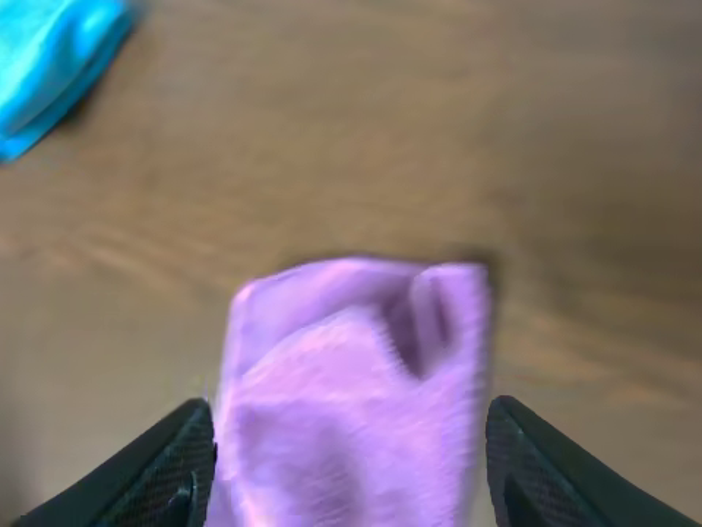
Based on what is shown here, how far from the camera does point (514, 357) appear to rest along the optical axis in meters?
0.25

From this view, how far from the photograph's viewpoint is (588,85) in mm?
271

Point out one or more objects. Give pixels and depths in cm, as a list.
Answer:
- cloth (356, 382): 25.1 cm

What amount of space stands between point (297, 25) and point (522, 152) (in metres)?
0.18

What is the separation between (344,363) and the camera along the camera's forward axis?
252 mm

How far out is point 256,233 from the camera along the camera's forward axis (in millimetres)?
303

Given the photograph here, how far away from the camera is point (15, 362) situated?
12.94 inches

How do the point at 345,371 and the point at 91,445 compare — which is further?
the point at 91,445

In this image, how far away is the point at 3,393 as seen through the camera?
1.065 feet

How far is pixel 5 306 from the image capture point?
343 millimetres

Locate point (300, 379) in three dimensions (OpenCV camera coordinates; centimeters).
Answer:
(-2.7, 6.3, 25.6)

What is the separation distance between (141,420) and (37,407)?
0.08 metres

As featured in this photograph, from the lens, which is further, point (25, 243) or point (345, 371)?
point (25, 243)

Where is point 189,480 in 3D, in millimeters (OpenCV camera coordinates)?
(-28, 37, 81)

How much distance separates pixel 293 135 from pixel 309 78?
0.04 m

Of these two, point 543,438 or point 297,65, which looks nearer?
point 543,438

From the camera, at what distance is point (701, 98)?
0.831 ft

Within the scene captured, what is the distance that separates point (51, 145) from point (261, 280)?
22.8 cm
